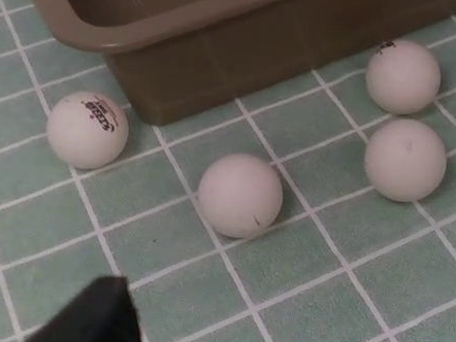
the ball at column 405, row 147 aperture needed: 3.9 centimeters
depth reading for the ball at column 405, row 147: 43.9 centimeters
